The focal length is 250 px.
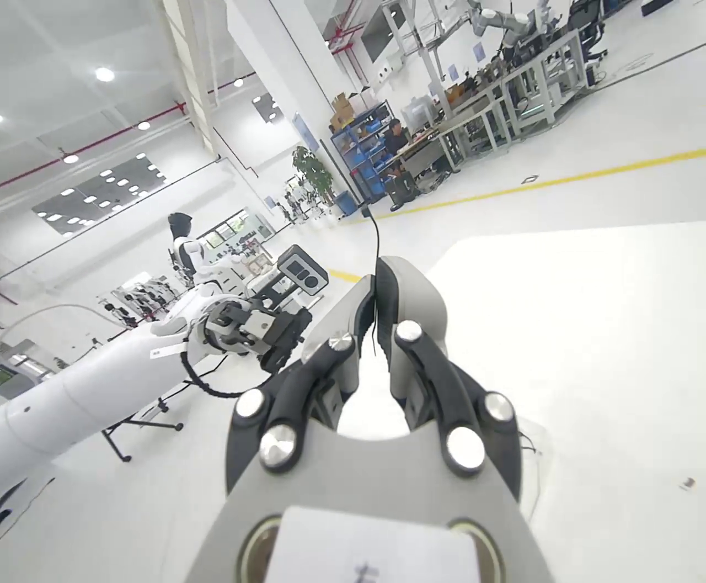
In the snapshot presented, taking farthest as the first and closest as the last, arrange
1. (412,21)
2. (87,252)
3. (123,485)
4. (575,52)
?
(87,252) > (412,21) > (575,52) > (123,485)

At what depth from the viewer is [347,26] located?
19.026 feet

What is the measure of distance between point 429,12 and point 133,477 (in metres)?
6.058

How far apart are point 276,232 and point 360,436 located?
22.838 feet

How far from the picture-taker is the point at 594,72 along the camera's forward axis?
347.0cm

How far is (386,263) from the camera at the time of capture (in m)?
0.111

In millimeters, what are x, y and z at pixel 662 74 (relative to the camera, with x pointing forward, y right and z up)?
(2571, 3061, 2105)

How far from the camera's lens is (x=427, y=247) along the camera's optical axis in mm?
2444

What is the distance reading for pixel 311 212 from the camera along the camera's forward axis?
21.313ft

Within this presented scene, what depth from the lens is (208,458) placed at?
63.80 inches

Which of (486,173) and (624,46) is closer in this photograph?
(486,173)

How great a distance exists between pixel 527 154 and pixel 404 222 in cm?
165.4

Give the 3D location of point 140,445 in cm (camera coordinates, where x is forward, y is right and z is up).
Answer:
(227.0, -215.8, -159.9)

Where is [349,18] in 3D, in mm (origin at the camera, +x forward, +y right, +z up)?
(5643, -571, 5832)

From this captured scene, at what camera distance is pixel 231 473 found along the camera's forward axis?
2.15 inches

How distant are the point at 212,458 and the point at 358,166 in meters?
4.951

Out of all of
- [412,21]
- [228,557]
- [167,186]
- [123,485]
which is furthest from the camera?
[167,186]

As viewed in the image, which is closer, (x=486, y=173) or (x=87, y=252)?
(x=486, y=173)

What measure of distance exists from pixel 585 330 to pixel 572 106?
4.484 metres

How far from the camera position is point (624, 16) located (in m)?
4.171

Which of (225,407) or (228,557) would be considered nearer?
(228,557)

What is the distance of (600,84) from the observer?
325.3cm

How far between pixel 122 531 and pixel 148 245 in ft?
18.121
